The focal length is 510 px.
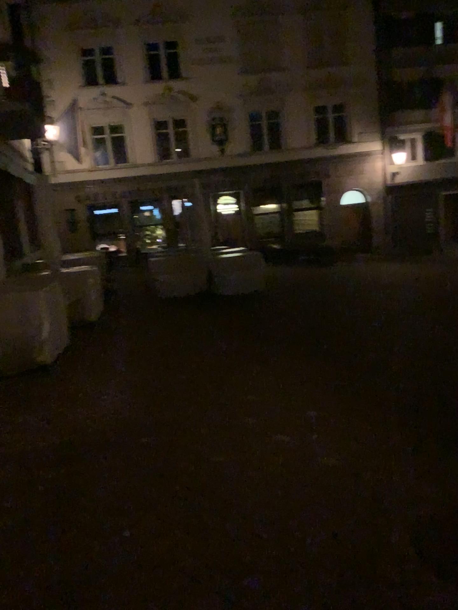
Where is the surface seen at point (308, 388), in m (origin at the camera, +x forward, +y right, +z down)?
(4.75, 0.75, 0.84)

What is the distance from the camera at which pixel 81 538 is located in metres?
2.57

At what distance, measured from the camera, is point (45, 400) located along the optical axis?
4.54 metres

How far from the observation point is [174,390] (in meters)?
4.77

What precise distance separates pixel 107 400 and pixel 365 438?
224cm

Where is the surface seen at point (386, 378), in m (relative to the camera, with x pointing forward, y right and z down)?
(4.86, 1.52, 0.77)

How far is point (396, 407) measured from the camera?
4.20 metres

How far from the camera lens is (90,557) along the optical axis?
2424mm

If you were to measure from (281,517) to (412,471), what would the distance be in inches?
39.2

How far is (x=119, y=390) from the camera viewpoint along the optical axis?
4781 mm

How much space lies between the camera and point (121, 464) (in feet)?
10.9

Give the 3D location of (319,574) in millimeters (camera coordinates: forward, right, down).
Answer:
(2270, 411, 1236)

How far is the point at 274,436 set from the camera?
3740 millimetres

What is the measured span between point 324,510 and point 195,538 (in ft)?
2.39

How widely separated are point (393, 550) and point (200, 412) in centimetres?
210

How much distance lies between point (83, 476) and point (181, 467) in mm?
614

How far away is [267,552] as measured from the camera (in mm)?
2426
